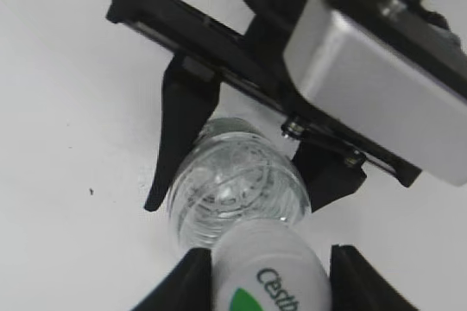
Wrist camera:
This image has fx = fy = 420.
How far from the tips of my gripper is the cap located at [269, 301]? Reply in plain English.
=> Distance from the claw tips to the cap located at [269, 301] is estimated at 2 cm.
